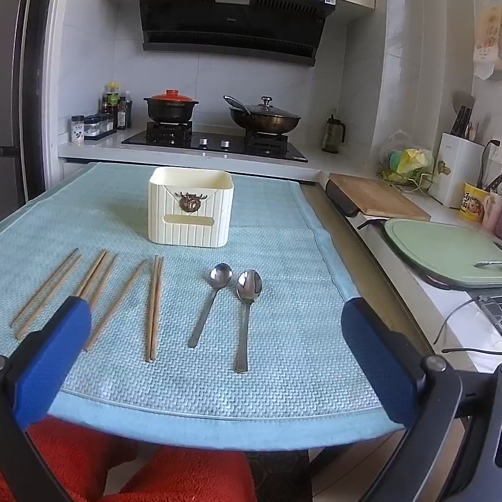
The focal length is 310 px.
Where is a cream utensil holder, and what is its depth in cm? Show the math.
Position in the image: (190, 202)
Edge pixels: (148, 204), (230, 210)
Span in the image = sqrt((230 - 148)^2 + (210 - 204)^2) = 82 px
Physical span ≈ 15.8 cm
Depth = focal length * physical span / span in the image = 310 * 15.8 / 82 = 59.7 cm
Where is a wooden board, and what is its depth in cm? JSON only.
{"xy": [374, 197], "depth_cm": 76.0}
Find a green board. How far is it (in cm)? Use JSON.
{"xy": [446, 253], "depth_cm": 48.5}
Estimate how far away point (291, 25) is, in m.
1.220
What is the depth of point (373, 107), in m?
1.085
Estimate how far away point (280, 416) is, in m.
0.273
